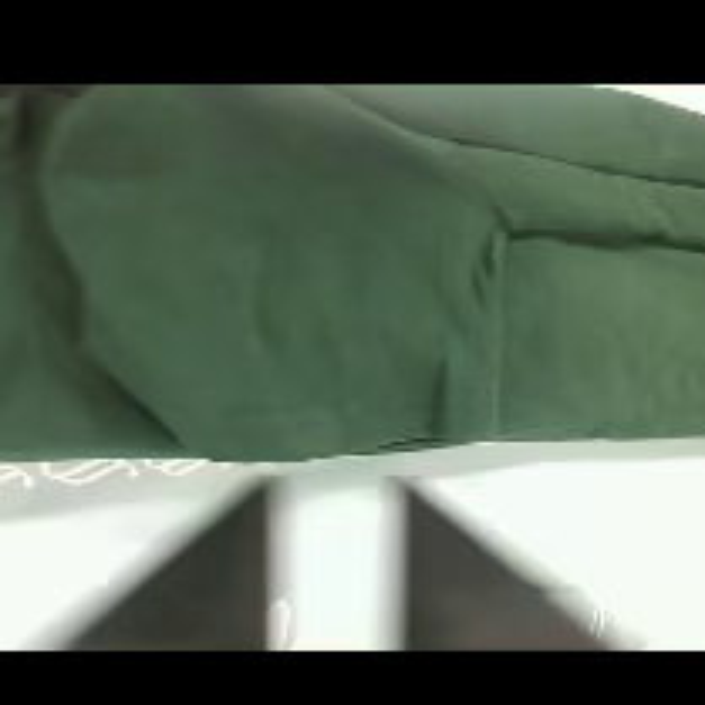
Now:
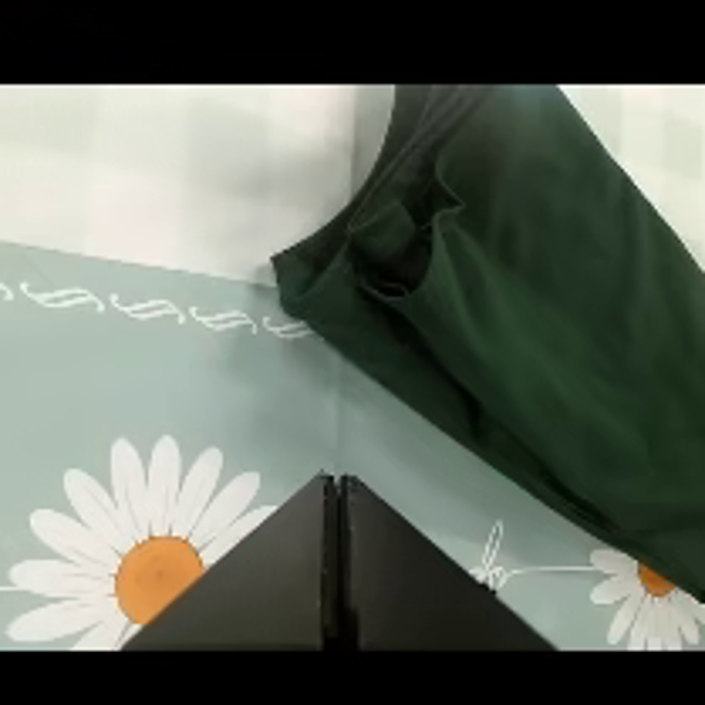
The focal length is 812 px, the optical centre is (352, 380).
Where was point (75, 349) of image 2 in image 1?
[119, 526]
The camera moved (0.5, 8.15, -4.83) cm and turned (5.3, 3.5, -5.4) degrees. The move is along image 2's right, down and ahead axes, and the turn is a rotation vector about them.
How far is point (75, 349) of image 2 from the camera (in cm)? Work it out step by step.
Match in image 1: (119, 526)
Lens distortion: small
Corrected for the turn = (119, 526) rotated by (-5.3, -3.5, 5.4) degrees = (42, 583)
Disparity in y = 583 - 349 = 234 px
Pixels from centre = 583 - 380 = 203 px
Depth = (focal length * move down - pixels from centre * move ahead) / disparity = (812 * 8.15 - 203 * (-4.83)) / 234 = (6617.8 - (-980.49)) / 234 = 7598.29 / 234 = 32.5 cm
